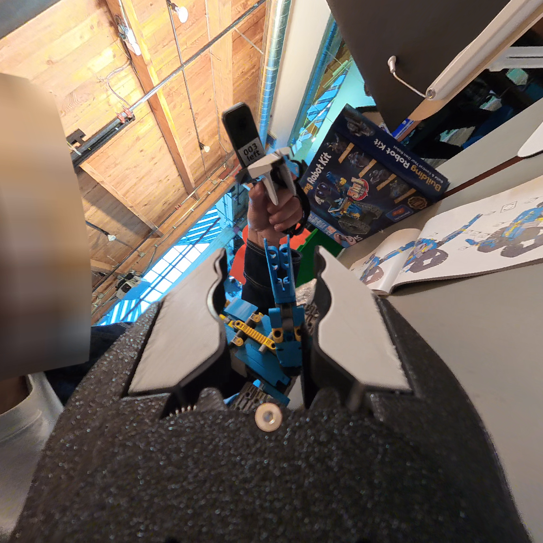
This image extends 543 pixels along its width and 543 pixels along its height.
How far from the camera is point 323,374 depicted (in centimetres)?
7.1

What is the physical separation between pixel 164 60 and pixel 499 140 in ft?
12.65

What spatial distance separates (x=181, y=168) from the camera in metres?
4.48

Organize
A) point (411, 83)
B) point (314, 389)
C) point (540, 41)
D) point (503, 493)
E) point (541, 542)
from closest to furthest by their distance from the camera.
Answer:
point (503, 493) < point (541, 542) < point (314, 389) < point (411, 83) < point (540, 41)

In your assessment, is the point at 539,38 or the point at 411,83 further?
the point at 539,38

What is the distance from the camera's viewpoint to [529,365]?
0.13m

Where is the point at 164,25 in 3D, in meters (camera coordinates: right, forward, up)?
(-1.199, 2.558, 2.767)

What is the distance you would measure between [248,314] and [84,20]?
3.29 meters

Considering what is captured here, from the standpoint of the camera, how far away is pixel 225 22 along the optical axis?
287.8cm

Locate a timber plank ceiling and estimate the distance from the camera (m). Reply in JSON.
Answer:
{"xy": [97, 53], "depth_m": 2.248}

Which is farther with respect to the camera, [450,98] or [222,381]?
[450,98]

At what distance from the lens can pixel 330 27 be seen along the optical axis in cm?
339.0

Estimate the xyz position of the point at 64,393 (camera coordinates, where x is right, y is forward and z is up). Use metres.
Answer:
(-0.261, 0.287, -0.153)

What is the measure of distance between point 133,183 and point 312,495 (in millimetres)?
4796

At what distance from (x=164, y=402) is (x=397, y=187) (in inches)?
18.47

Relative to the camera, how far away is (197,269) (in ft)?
0.36

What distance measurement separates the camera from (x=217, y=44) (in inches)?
124.57

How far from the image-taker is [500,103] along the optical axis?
173.1 cm
